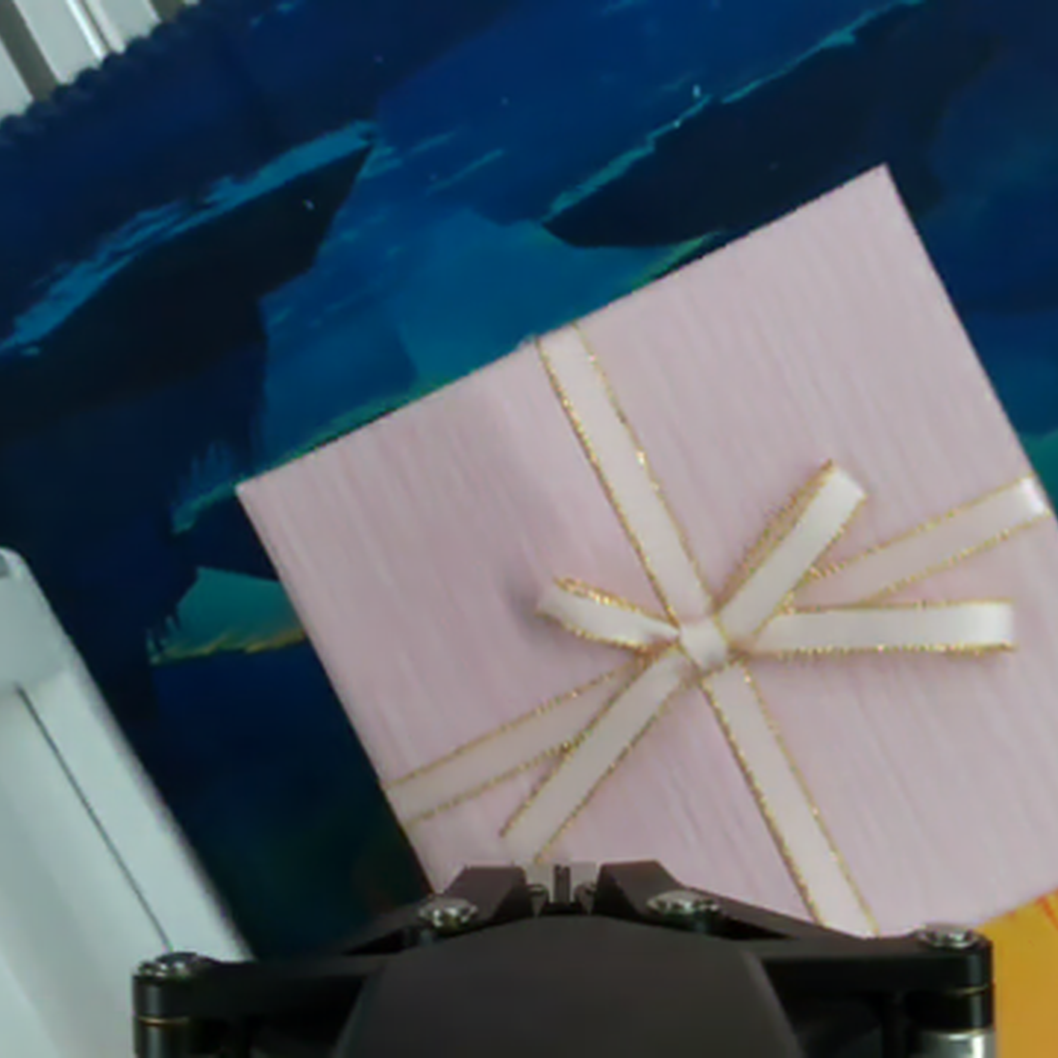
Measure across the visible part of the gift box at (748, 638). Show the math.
Physical span ≈ 14.3 cm
Opposite edges: (397, 812), (1039, 494)
Apparent span = sqrt((1039 - 397)^2 + (812 - 494)^2) = 716 px
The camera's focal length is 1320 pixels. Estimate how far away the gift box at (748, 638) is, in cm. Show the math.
Distance = focal length * physical span / apparent span = 1320 * 14.3 / 716 = 26.4 cm
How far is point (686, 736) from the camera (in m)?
0.258
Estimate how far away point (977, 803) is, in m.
0.260
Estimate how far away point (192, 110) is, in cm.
35.2
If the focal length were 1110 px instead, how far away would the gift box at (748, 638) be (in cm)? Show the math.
Distance = focal length * physical span / apparent span = 1110 * 14.3 / 716 = 22.2 cm
